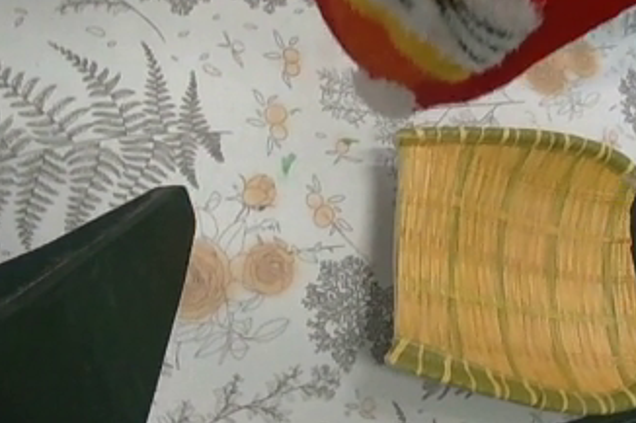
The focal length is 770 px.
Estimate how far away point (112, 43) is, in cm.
37.5
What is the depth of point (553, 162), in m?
0.490
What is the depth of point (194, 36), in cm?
40.1
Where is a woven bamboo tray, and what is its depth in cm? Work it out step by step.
Pixel: (519, 305)
Edges: (522, 402), (536, 132)
Size in pixels = sqrt((536 - 522)**2 + (402 - 132)**2) = 270 px
True size ~ 15.8 cm
Depth = focal length * true size / size in pixels = 770 * 15.8 / 270 = 45.1 cm
